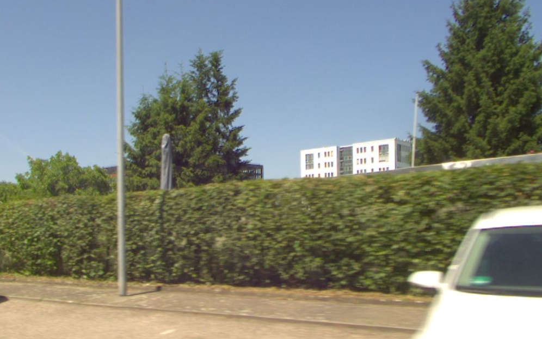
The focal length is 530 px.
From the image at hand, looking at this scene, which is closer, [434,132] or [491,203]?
[491,203]

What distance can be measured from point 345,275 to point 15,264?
9191 mm

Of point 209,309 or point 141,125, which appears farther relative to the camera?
point 141,125

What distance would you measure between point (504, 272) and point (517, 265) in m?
0.11

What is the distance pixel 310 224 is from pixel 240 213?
1291mm

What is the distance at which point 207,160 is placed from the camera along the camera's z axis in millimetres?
32936

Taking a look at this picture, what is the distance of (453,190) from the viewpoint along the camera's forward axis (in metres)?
8.12

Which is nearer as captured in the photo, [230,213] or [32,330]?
[32,330]

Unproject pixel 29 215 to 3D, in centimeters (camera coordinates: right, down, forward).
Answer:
(-573, 101, 1204)

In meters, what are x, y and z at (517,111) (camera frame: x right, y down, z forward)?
(10.98, -2.41, 26.27)

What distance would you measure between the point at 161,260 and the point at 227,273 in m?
1.38

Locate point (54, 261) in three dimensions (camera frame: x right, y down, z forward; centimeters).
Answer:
(-502, 202, 1176)

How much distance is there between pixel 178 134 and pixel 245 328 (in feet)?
83.7

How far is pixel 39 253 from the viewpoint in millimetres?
11920

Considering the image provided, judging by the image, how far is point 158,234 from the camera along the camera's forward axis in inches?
407

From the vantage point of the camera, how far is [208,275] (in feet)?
33.0

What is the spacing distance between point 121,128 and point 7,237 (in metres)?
5.23

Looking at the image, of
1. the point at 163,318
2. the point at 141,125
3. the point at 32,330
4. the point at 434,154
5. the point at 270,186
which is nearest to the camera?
the point at 32,330

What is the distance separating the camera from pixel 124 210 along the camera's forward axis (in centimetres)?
942

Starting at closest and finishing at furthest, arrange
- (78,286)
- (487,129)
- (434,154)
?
1. (78,286)
2. (487,129)
3. (434,154)

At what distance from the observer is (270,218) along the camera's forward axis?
9224mm

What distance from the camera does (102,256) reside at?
11.2 meters

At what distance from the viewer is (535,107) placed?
89.9 feet
